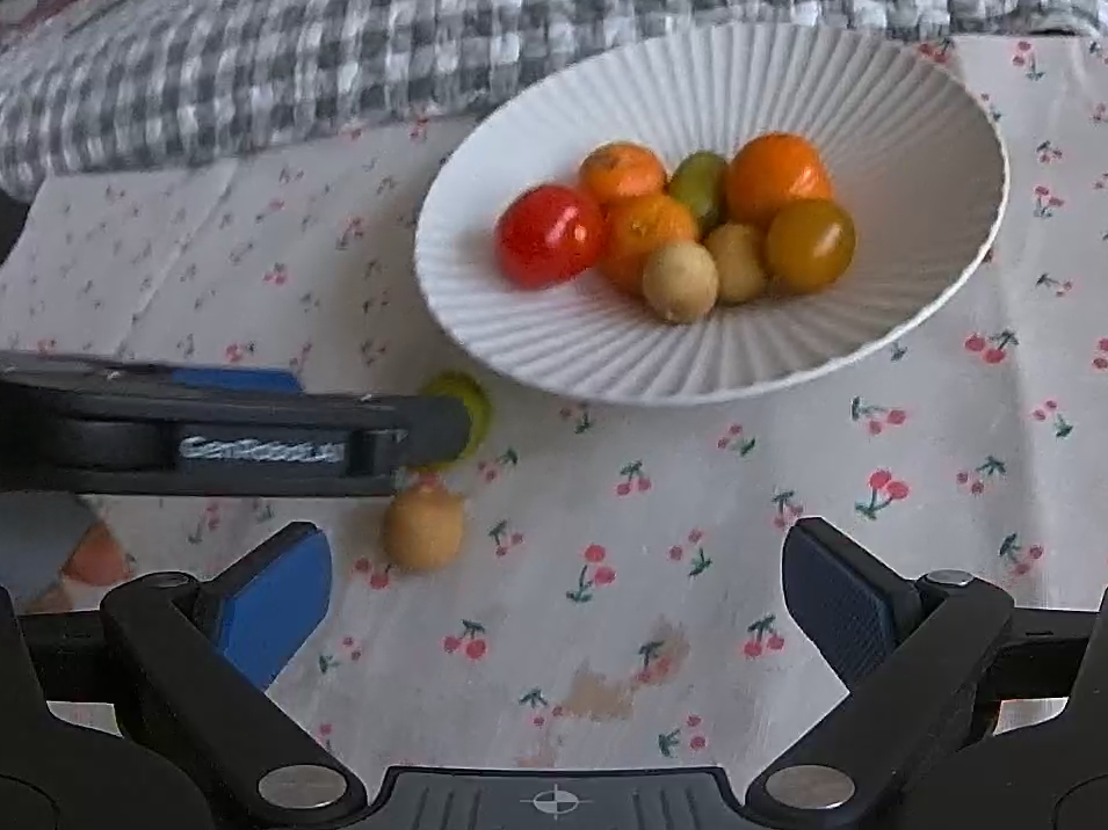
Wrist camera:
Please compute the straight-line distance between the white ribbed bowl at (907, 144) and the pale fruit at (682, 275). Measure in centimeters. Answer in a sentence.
The vector from the white ribbed bowl at (907, 144) to the pale fruit at (682, 275) has a length of 10.8 cm.
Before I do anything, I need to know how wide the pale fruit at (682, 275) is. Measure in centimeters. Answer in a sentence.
From the image, the width of the pale fruit at (682, 275) is estimated at 2.5 cm.
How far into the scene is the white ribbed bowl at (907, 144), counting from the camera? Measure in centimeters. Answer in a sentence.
The white ribbed bowl at (907, 144) lies at roughly 30.2 cm from the camera.
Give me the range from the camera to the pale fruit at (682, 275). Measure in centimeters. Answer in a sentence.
The depth of the pale fruit at (682, 275) is 27.4 cm.
